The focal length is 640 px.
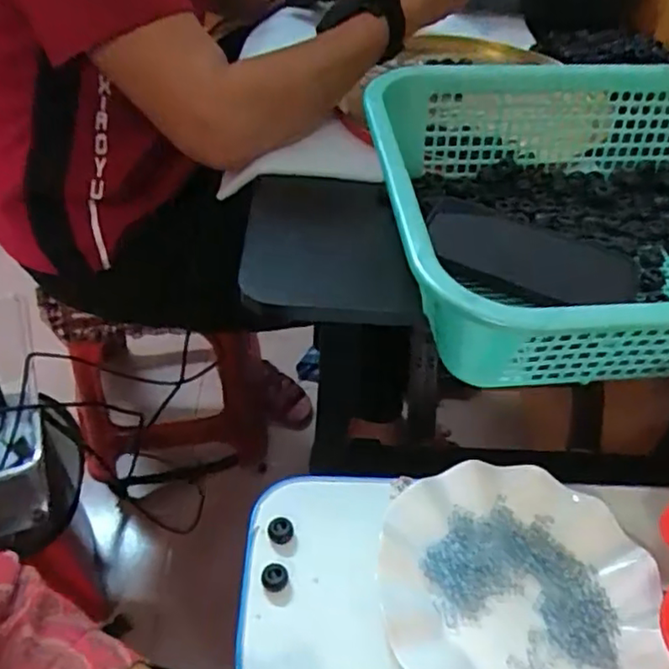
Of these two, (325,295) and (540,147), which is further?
(540,147)

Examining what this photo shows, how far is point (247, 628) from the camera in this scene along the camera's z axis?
16.10 inches

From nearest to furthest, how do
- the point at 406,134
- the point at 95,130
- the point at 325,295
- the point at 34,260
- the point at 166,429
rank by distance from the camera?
the point at 325,295
the point at 406,134
the point at 95,130
the point at 34,260
the point at 166,429

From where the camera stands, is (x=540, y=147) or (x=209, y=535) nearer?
(x=540, y=147)

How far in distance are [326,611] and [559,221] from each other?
359 millimetres

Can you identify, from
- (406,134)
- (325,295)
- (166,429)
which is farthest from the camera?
(166,429)

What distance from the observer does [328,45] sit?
2.028ft

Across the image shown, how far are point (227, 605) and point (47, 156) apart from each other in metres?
0.931

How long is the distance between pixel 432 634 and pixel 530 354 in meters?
0.184

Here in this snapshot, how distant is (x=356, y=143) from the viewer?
63.3cm

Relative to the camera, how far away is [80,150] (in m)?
0.725

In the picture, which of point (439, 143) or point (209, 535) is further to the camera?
point (209, 535)

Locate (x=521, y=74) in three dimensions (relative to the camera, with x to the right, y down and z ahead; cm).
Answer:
(16.1, -22.3, 55.2)

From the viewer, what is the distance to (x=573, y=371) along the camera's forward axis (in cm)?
41.5

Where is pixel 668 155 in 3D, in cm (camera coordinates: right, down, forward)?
(31.4, -16.8, 60.5)

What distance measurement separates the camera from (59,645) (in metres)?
0.339

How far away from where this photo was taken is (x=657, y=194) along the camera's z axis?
562mm

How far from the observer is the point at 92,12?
1.959ft

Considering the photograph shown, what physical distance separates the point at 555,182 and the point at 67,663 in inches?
20.62

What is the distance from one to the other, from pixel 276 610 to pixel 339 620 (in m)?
0.043

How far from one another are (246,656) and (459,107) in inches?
18.11

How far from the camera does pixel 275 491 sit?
18.69 inches

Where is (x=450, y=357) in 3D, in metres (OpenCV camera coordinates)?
(0.075, 0.015, 0.416)
